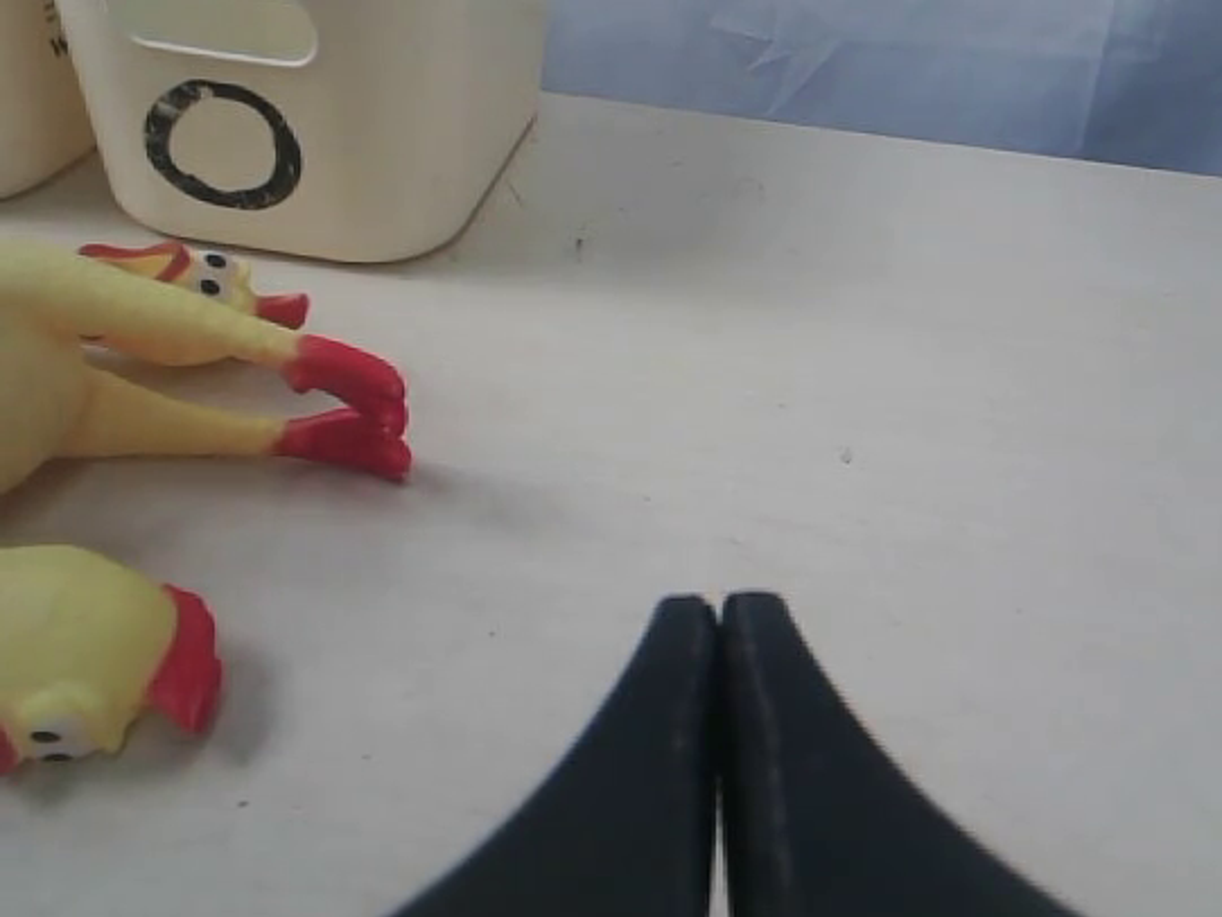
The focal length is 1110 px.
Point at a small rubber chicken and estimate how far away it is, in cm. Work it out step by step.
Position in the image: (102, 644)
Edges: (111, 561), (111, 753)
Apparent size = 753 − 561 = 192 px
Physical size ≈ 4.9 cm
Depth = focal length × physical size / apparent size = 1110 × 4.9 / 192 = 28.3 cm
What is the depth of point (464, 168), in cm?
49.7
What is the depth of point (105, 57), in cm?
43.8
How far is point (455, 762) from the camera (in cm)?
29.8
